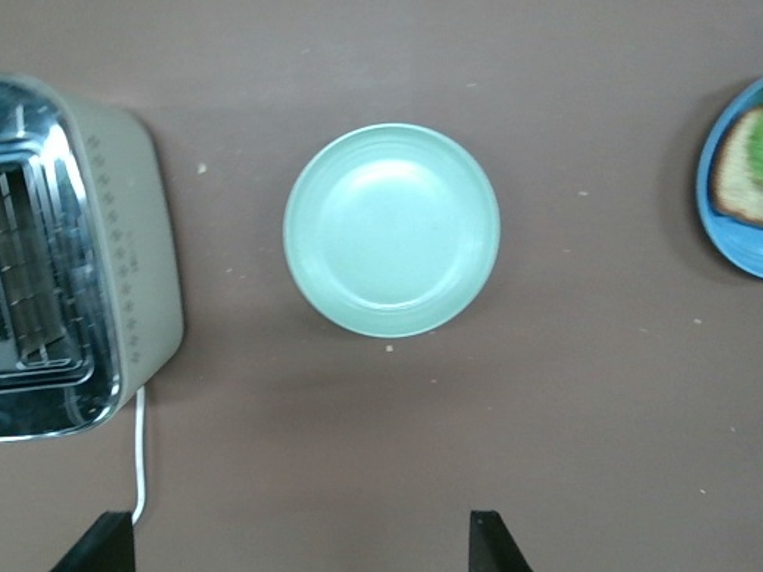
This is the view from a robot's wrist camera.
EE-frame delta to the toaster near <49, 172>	Left by 18 centimeters, up by 13 centimeters and forward by 21 centimeters.
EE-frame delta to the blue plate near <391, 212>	Right by 6 centimeters, up by 12 centimeters and forward by 39 centimeters.
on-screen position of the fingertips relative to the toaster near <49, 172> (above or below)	Below.
